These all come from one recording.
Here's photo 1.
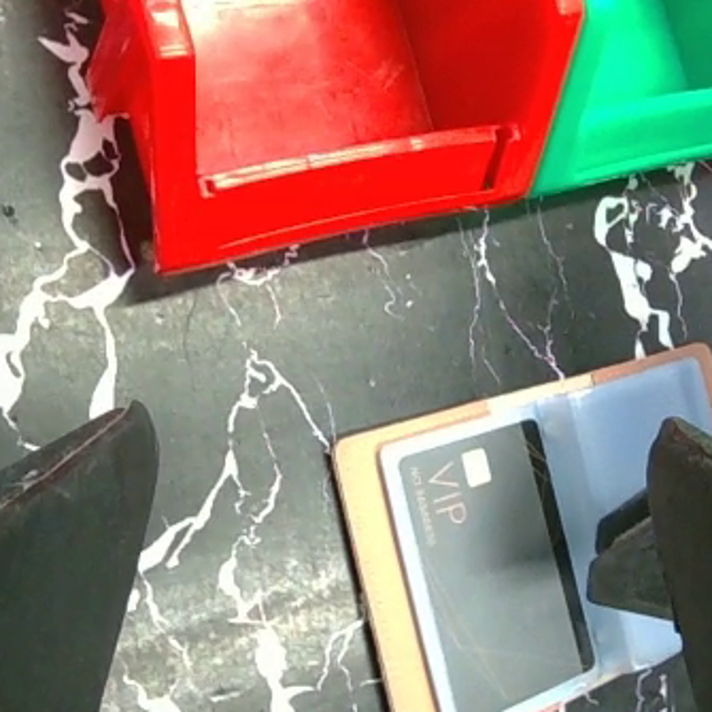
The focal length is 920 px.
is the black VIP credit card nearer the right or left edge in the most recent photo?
Right
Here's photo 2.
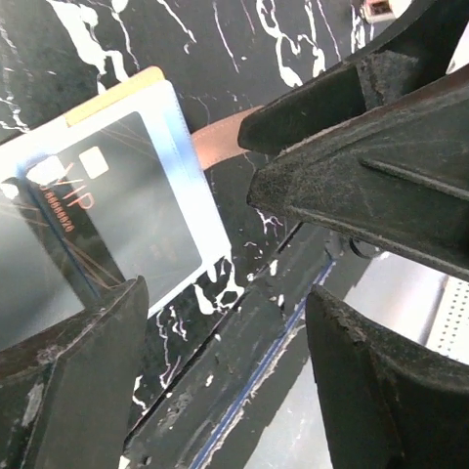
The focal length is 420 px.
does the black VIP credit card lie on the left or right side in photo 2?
Left
